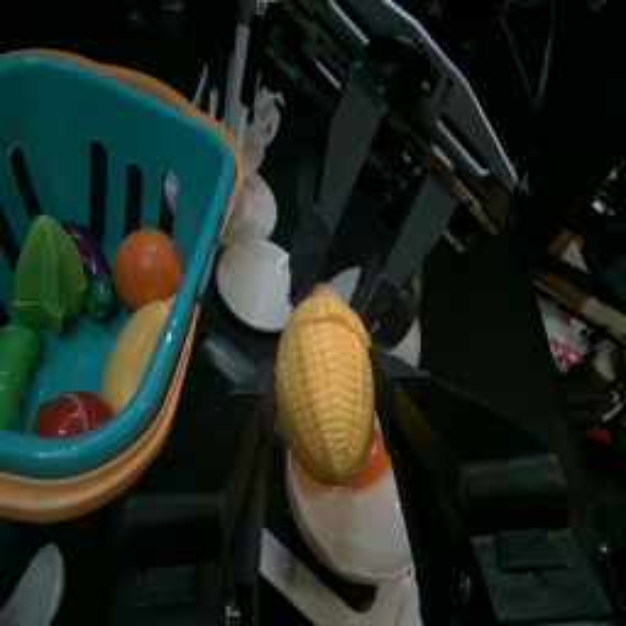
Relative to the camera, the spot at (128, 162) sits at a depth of 26 cm.
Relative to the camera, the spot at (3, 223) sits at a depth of 23 cm.
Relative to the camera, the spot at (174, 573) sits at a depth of 7 cm.
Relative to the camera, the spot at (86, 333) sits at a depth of 26 cm.
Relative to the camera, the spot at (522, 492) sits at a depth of 7 cm.
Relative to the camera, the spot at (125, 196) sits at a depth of 27 cm.
